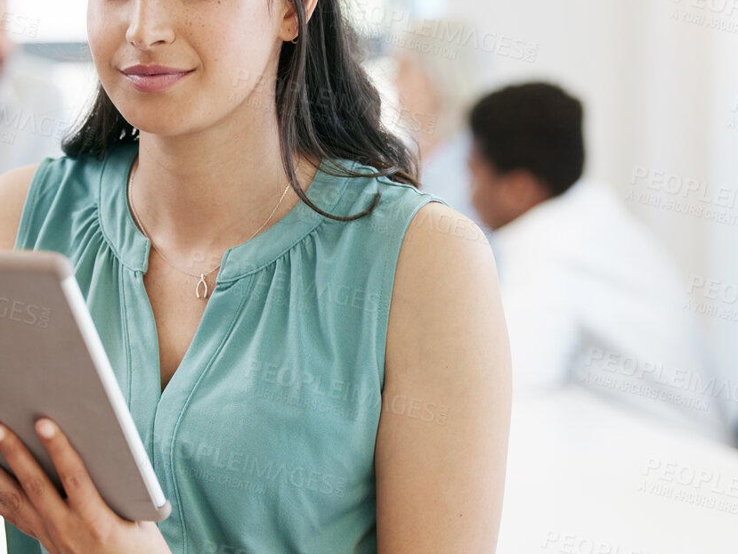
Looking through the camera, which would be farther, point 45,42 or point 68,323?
point 45,42

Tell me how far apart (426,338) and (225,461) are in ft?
0.69

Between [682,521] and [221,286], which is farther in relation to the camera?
[682,521]

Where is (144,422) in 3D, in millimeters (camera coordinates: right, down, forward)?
(-206, 134, 1284)

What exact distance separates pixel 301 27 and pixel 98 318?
346 millimetres

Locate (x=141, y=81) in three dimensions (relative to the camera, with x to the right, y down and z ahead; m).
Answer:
(-0.21, -0.18, 1.26)

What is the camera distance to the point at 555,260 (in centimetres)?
307

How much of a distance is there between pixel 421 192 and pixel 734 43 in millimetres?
3784

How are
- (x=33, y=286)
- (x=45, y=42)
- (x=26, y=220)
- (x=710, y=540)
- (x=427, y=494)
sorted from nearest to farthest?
(x=33, y=286), (x=427, y=494), (x=26, y=220), (x=710, y=540), (x=45, y=42)

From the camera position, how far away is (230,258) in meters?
1.35

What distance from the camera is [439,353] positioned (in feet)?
4.07

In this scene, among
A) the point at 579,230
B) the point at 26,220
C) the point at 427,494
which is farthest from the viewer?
the point at 579,230

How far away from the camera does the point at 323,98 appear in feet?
4.70

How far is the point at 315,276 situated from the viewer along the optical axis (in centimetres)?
132

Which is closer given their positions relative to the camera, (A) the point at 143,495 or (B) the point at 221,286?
(A) the point at 143,495

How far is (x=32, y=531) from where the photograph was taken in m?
1.10

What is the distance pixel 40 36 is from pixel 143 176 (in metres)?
4.09

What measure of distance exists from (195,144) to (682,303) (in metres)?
2.13

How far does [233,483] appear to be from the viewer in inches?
48.8

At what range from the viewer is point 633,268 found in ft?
10.4

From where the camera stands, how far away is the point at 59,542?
1.07m

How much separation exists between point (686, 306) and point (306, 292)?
2.14m

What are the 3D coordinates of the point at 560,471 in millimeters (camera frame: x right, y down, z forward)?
(319, 325, 2364)
